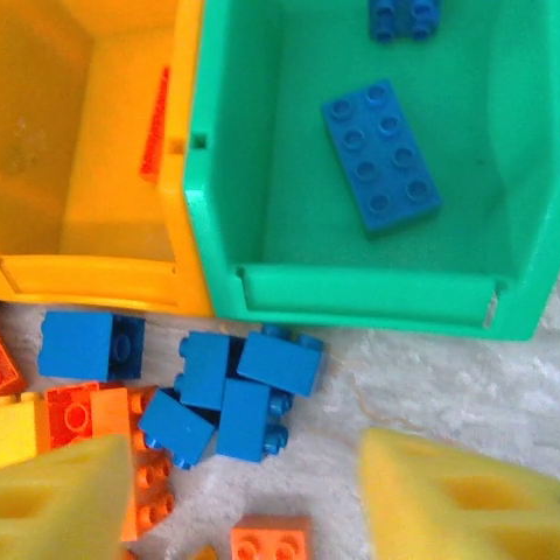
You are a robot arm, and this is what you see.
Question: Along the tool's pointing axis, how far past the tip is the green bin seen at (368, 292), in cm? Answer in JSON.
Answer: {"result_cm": 8.2}

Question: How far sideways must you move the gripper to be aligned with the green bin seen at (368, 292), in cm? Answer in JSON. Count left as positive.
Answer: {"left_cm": -4.7}

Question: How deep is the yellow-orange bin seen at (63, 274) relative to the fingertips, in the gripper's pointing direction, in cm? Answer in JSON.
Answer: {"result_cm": 12.2}

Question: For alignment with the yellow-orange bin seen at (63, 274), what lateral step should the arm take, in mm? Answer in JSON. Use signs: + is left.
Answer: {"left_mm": 82}

